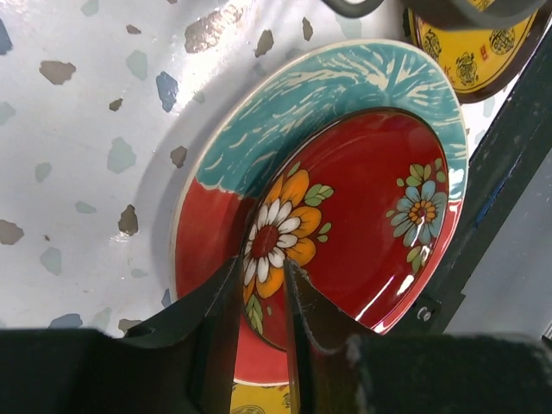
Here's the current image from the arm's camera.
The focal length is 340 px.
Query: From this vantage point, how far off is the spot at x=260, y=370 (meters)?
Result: Around 0.205m
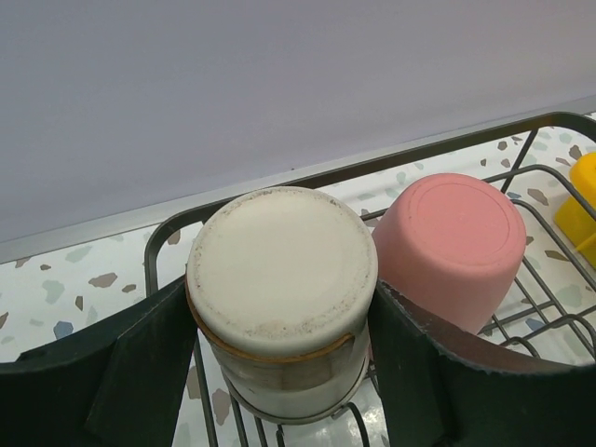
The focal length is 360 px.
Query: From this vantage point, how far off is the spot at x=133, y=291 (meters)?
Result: Around 0.270m
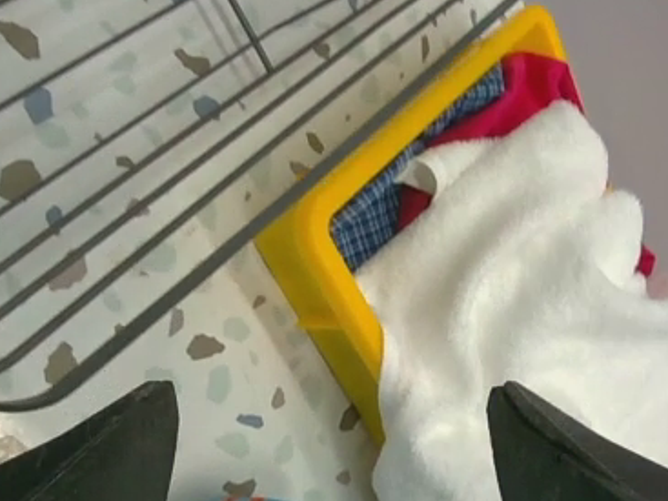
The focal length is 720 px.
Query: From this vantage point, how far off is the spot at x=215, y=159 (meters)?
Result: Around 0.352m
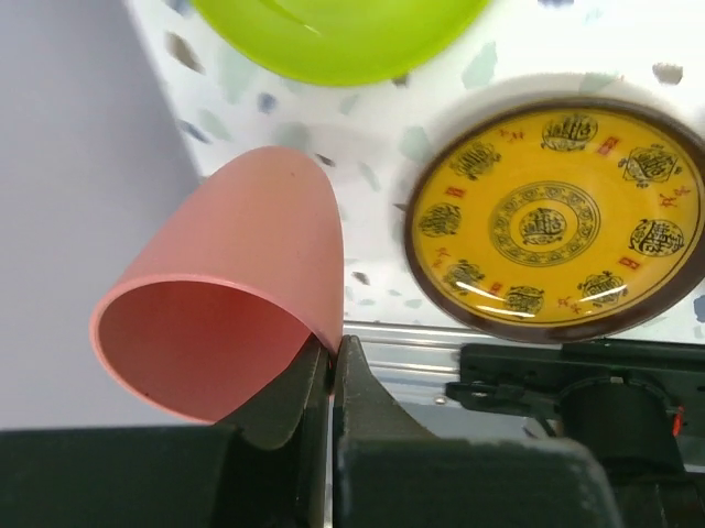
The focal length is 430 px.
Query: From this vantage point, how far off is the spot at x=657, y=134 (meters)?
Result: Around 0.180m
